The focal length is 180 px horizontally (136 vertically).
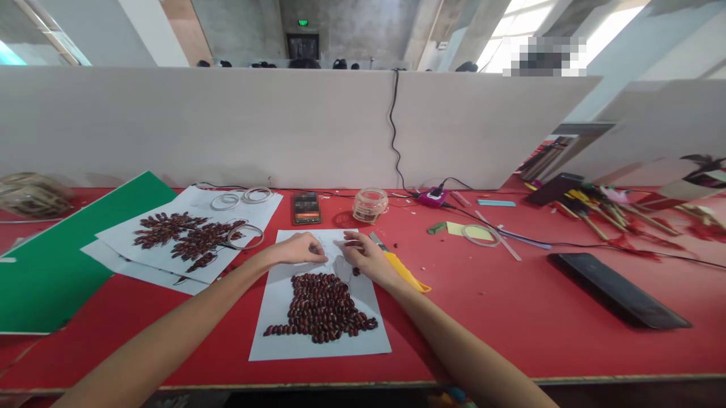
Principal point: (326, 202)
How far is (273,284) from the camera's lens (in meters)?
0.353

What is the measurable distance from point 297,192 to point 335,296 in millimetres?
407

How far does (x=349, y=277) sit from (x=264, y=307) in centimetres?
17.2

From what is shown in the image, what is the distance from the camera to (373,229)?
0.477 metres

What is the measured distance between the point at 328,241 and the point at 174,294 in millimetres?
337

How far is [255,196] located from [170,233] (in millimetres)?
249

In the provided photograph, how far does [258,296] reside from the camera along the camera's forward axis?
1.087ft

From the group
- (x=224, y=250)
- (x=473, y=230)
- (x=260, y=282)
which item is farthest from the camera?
(x=473, y=230)

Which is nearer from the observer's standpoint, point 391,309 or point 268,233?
point 391,309

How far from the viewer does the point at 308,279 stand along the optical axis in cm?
36.1

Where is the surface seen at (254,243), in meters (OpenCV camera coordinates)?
(-0.177, 0.132, 0.434)

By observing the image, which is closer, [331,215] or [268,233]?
[268,233]

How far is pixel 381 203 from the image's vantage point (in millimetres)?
435

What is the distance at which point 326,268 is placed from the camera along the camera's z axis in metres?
0.382

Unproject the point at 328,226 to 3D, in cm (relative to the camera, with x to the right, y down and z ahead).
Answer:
(0.5, 8.7, 48.8)

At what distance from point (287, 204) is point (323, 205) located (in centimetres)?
11.3

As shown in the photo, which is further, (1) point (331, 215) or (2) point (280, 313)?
(1) point (331, 215)

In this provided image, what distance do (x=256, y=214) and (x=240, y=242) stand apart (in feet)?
0.398

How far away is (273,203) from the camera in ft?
1.859

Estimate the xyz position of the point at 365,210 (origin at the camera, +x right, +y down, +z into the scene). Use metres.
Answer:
(0.097, 0.028, 0.441)

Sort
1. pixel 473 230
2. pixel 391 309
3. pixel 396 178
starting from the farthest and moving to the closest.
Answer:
pixel 396 178
pixel 473 230
pixel 391 309

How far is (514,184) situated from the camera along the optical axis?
27.48 inches

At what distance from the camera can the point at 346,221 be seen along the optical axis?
50.1cm
